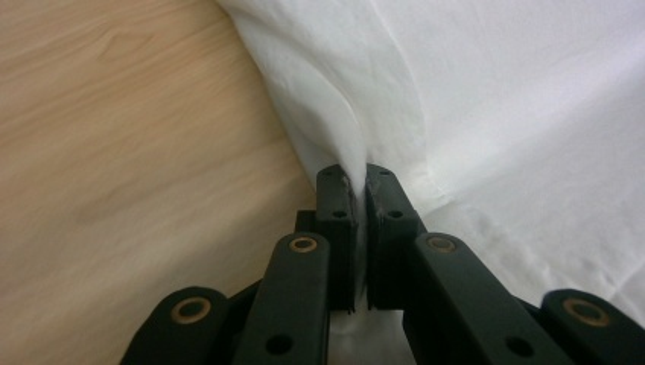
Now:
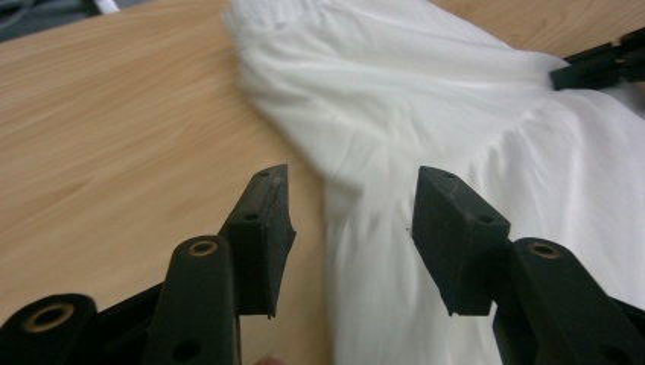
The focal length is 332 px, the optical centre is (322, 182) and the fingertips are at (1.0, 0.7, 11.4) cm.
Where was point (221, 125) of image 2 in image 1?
[172, 44]
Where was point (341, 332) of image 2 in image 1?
out of view
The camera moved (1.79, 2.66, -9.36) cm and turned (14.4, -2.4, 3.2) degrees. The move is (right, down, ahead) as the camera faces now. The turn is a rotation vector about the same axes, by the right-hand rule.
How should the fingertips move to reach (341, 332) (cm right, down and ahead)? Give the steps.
Match in image 1: out of view, so can't triangulate
Depth ~ 16.3 cm
Right of the camera = (x - centre x) * depth / focal length = (341 - 322) * 16.3 / 332 = 0.9 cm
Down from the camera = (y - centre y) * depth / focal length = (332 - 182) * 16.3 / 332 = 7.4 cm
Offset = (right, down, depth) - fingertips = (0.9, 7.4, 16.3) - (1.0, 0.7, 11.4) = (-0.1, 6.7, 4.9) cm
Between the fingers? no
